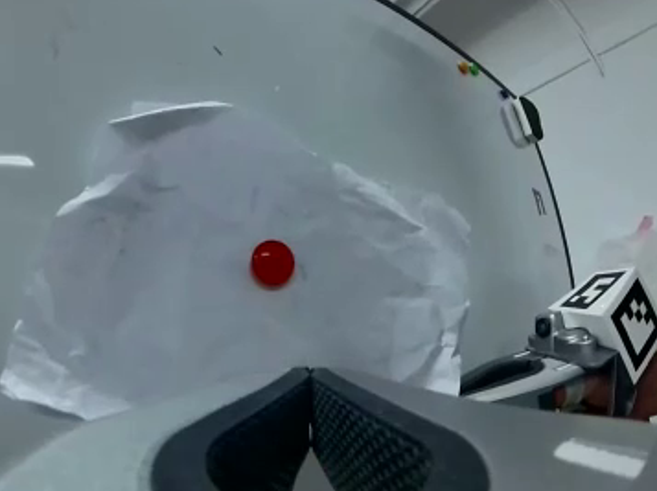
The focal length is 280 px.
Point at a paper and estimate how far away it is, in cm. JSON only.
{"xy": [181, 284], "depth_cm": 15.1}
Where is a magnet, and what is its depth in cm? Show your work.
Pixel: (271, 260)
Endpoints: (273, 239), (273, 287)
Size in pixels = 287 - 239 = 48 px
True size ≈ 3.1 cm
Depth = focal length · true size / size in pixels = 280 · 3.1 / 48 = 18.1 cm
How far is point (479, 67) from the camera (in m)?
0.527
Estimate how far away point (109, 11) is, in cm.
16.8
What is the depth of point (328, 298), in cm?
19.2
